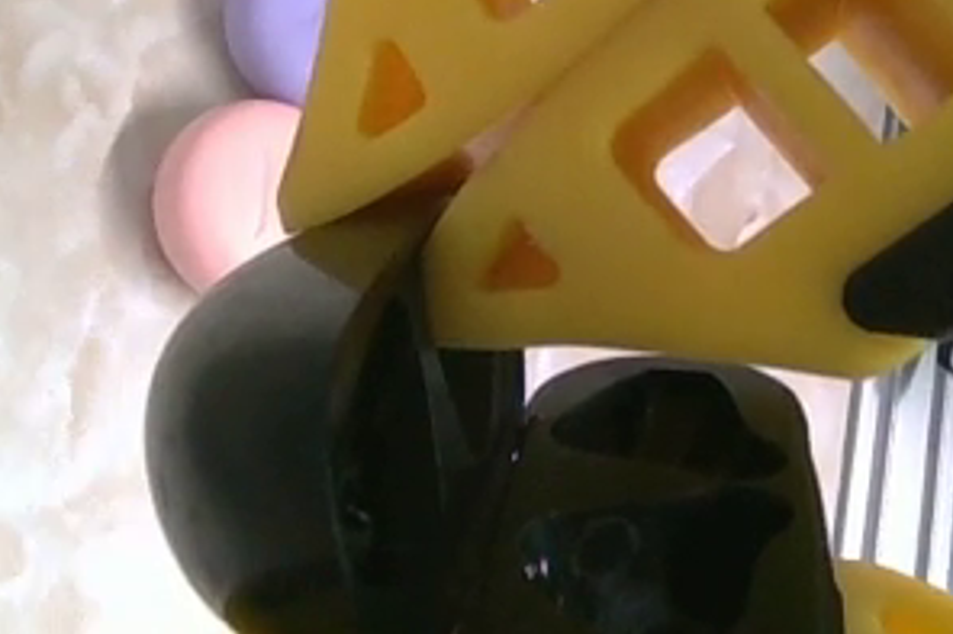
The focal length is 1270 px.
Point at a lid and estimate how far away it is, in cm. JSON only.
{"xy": [326, 448], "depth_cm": 6.3}
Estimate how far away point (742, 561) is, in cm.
7.5
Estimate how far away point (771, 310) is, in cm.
7.3
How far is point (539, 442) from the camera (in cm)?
8.6
